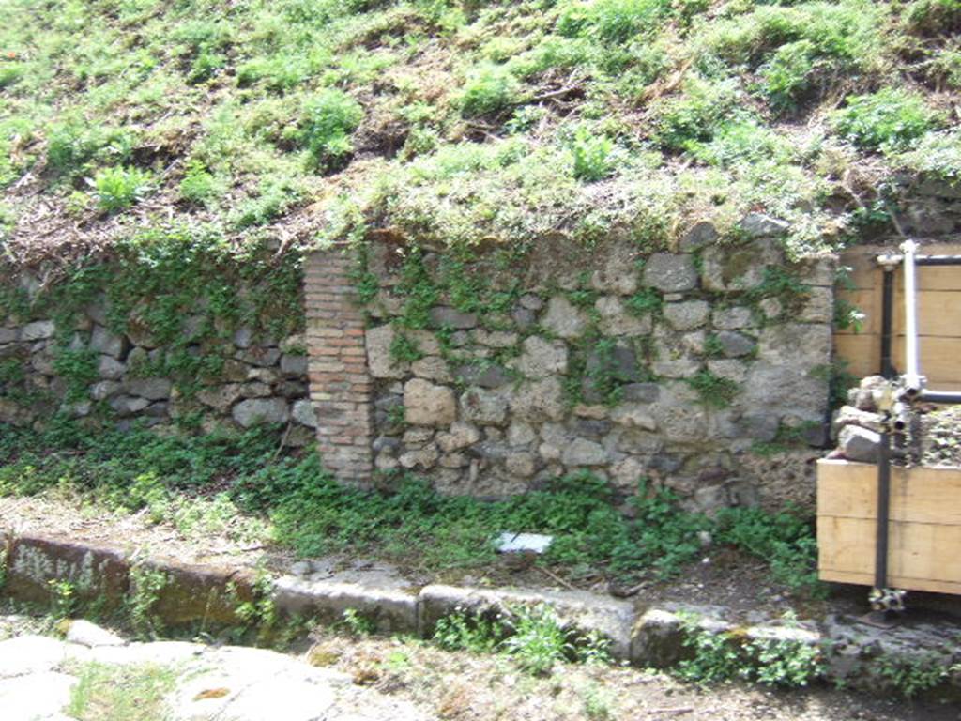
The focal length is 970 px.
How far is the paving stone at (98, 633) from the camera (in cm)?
532.4
